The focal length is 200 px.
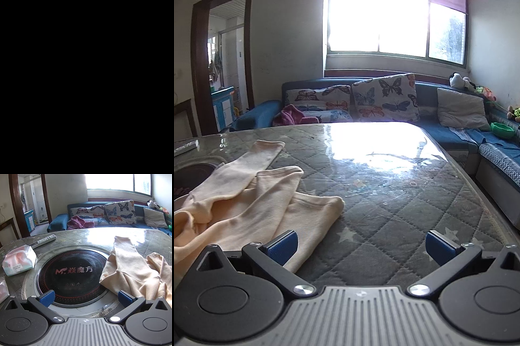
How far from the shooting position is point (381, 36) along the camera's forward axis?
2.226m

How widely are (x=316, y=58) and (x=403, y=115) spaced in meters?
1.061

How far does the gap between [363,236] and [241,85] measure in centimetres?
451.4

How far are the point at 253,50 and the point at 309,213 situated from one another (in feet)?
7.078

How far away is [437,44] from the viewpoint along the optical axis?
2226mm

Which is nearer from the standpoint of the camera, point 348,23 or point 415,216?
point 415,216

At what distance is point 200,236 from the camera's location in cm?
17.3

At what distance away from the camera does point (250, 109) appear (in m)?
1.970

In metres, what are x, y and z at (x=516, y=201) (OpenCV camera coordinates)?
(1.125, 0.173, 0.954)

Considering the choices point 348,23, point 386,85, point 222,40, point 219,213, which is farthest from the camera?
point 222,40

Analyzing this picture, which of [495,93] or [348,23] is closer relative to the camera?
[495,93]

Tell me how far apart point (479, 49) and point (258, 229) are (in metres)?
3.138

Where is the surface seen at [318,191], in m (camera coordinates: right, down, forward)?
(-0.044, 0.029, 0.304)

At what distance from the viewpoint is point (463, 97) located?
5.648 feet

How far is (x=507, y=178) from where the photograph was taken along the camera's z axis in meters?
1.047

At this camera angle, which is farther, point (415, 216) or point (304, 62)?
point (304, 62)

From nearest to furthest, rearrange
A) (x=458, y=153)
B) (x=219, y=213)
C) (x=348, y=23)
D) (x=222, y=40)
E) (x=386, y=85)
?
(x=219, y=213)
(x=458, y=153)
(x=386, y=85)
(x=348, y=23)
(x=222, y=40)

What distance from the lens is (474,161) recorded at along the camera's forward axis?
1.402m

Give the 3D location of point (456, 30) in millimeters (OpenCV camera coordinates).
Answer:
(1572, -2179, 2057)

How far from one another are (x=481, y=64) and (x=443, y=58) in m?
0.591

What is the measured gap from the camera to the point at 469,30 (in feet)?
6.464

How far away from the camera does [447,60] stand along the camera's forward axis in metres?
2.331

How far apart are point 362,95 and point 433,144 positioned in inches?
56.56
